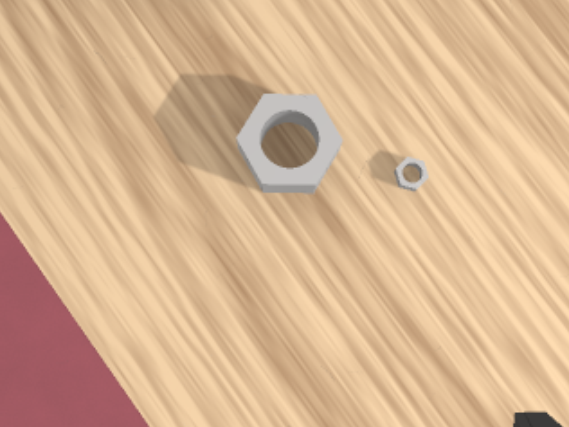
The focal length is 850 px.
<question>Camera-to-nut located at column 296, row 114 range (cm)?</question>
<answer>The depth is 36.1 centimetres.</answer>
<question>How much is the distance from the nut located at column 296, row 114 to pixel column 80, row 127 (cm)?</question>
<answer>Approximately 9.5 centimetres.</answer>
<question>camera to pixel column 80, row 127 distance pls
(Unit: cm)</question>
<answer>Its depth is about 37.4 centimetres.</answer>
